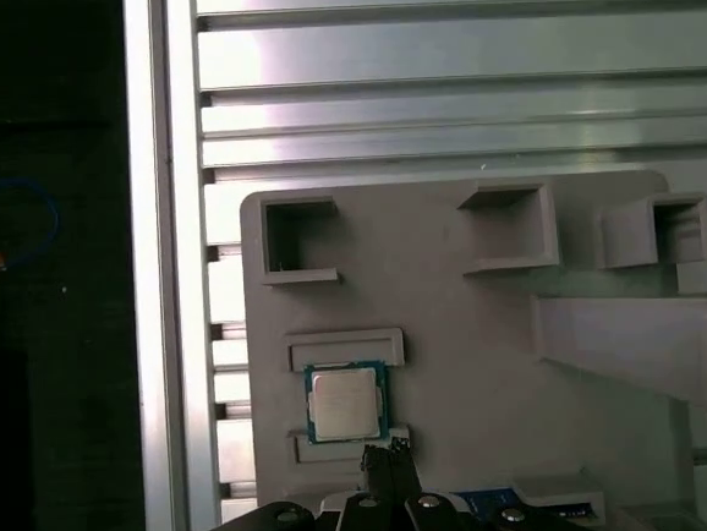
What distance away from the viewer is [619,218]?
0.222 meters

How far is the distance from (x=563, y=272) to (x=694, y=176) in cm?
9.0

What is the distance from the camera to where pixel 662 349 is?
13.2 cm

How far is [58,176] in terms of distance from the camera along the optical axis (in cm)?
111.4

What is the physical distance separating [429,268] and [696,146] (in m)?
0.159

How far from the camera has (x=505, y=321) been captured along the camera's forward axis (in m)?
0.239

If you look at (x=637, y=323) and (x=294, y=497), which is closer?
(x=637, y=323)

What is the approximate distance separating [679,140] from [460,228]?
0.129 metres

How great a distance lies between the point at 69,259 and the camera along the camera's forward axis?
3.616ft

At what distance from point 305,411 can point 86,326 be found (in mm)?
1037

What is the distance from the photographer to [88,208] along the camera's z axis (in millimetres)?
1109

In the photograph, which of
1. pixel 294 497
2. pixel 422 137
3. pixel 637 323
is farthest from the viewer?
pixel 422 137

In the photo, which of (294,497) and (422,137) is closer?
(294,497)

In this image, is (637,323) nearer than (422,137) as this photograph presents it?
Yes

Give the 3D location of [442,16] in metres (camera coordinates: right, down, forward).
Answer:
(0.047, -0.132, 0.258)

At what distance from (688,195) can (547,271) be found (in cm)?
6.8

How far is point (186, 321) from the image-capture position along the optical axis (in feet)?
0.806

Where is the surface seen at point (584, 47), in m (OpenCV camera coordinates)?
(0.122, -0.115, 0.254)

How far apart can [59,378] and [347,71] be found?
3.669ft

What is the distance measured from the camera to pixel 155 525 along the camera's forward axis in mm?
239

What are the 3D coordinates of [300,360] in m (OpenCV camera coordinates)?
(-0.025, 0.045, 0.228)

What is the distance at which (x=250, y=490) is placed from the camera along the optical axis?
24.2 centimetres

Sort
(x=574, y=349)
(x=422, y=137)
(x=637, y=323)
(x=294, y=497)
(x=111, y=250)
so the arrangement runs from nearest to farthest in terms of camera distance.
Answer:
(x=637, y=323) < (x=574, y=349) < (x=294, y=497) < (x=422, y=137) < (x=111, y=250)
